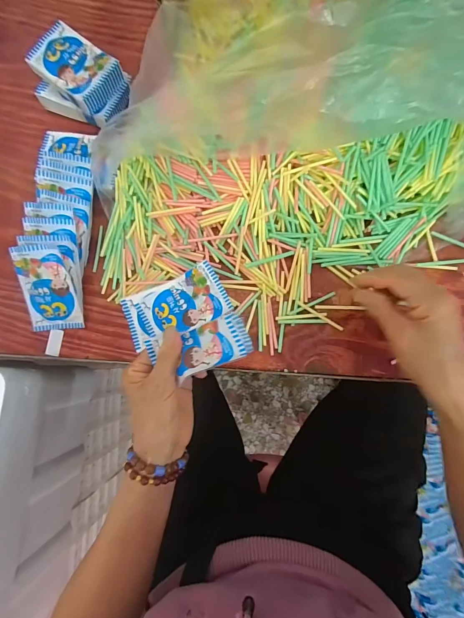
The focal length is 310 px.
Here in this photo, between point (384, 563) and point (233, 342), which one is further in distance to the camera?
point (384, 563)

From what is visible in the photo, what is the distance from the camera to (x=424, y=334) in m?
0.26

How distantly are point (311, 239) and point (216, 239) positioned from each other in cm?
11.5

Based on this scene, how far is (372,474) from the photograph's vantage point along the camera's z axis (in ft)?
1.46

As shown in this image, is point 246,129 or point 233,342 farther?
point 246,129

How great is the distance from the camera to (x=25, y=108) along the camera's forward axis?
0.44 m

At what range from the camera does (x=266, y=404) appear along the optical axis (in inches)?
38.05

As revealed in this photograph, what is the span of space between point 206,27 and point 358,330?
377mm

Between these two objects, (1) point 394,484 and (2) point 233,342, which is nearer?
(2) point 233,342

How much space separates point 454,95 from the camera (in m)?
0.28

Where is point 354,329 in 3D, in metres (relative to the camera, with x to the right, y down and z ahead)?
(0.143, 0.024, 0.367)

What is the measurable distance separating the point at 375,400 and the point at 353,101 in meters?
0.40

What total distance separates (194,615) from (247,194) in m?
0.41

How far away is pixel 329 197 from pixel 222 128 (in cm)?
14.7

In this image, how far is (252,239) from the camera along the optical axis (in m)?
0.38

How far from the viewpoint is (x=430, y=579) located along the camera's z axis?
654 millimetres

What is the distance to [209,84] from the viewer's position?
34.1 centimetres

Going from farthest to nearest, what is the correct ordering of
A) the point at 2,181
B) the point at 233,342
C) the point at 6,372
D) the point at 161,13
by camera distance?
the point at 2,181 > the point at 6,372 > the point at 161,13 > the point at 233,342

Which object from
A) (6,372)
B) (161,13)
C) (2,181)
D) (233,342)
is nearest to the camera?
(233,342)

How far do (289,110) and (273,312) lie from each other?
0.22 meters

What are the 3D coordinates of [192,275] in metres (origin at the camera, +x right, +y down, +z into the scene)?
(-0.047, -0.041, 0.374)

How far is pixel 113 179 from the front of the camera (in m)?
0.39

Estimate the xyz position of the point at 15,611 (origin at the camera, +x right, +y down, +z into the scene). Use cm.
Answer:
(-28.7, 40.1, 41.5)
